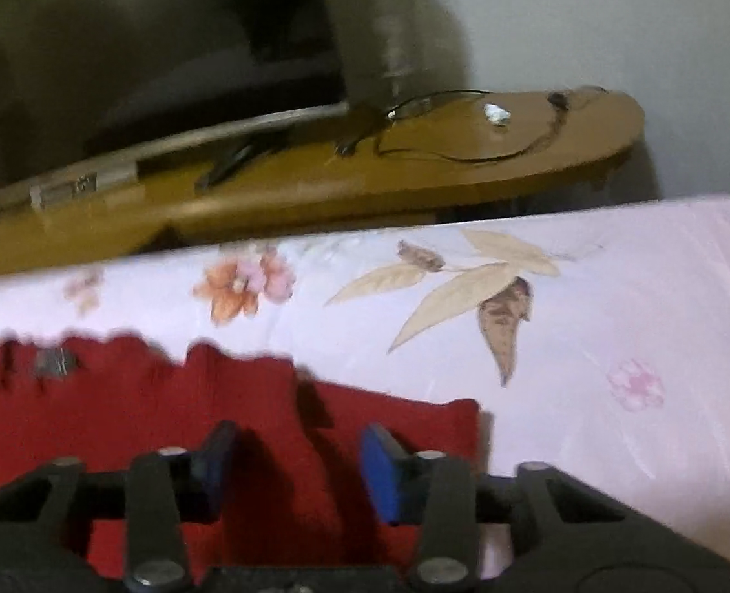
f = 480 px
[request] From the camera, how far is point (x=479, y=444) in meters?
[reply] 0.168
[request] camera to point (x=12, y=338) distance pls
Answer in meters.
[reply] 0.256
[request] Seen from the camera, which is farther off, the small gray tag at (x=55, y=362) or point (x=185, y=182)?
[reply] point (x=185, y=182)
[request] How do point (x=583, y=331) and point (x=179, y=475) compare, which is closer to the camera?
[reply] point (x=179, y=475)
[request] depth from camera for point (x=119, y=214)
Answer in meters.
[reply] 0.686
[request] how far between the small gray tag at (x=55, y=362) and point (x=12, y=338)
Answer in meters.
[reply] 0.073
